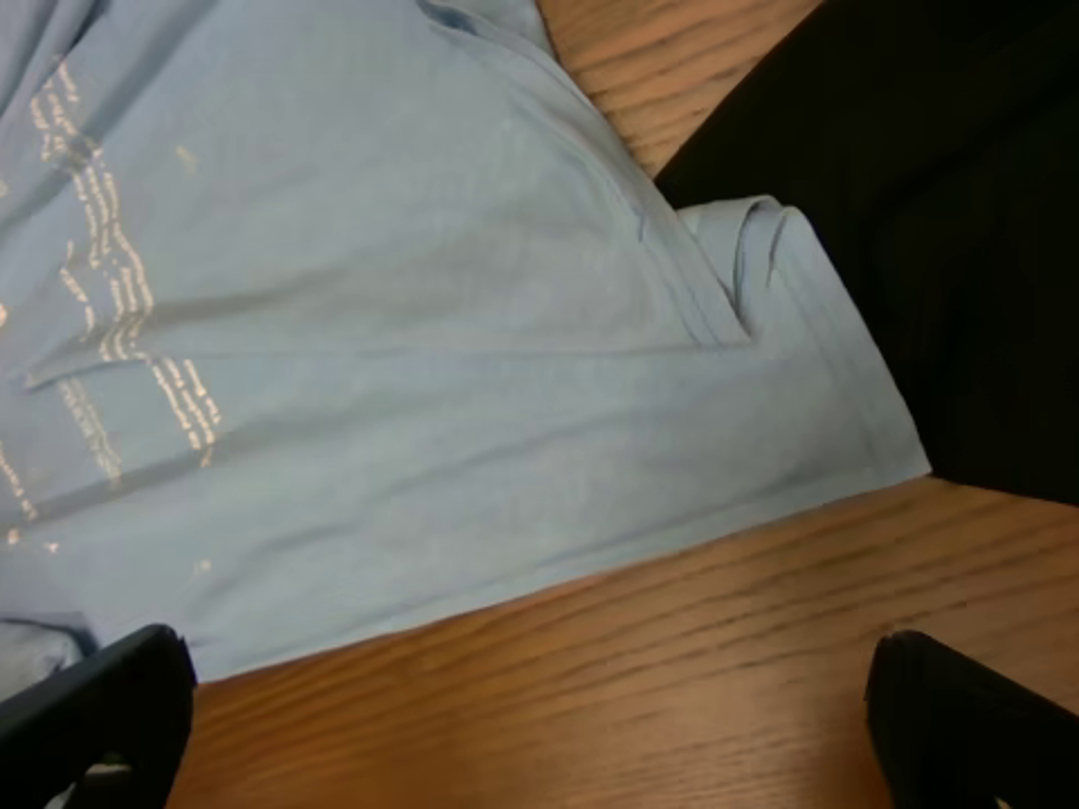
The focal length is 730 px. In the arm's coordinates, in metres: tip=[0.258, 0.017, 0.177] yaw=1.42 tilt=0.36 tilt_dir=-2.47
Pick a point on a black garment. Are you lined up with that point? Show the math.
Black garment: pixel (1001, 142)
Where the gripper would land: (664, 407)
Offset right in the image ~ 0.098 m
Offset up in the image ~ 0.089 m
Image right, in the arm's axes = (cos(yaw), sin(yaw)) = (cos(1.42), sin(1.42)) = (0.150, 0.989)
Image up, in the arm's axes = (-sin(yaw), cos(yaw)) = (-0.989, 0.150)
Move = offset right * image right + offset up * image up = 0.098 * (0.150, 0.989) + 0.089 * (-0.989, 0.150) = (-0.073, 0.110) m
New position = tip + move = (0.258, 0.017) + (-0.073, 0.110) = (0.185, 0.127) m
Distance to move = sqrt((-0.073)**2 + 0.110**2) = 0.132 m
Lined up (within 0.02 m)? 0.132 >= 0.02, so no
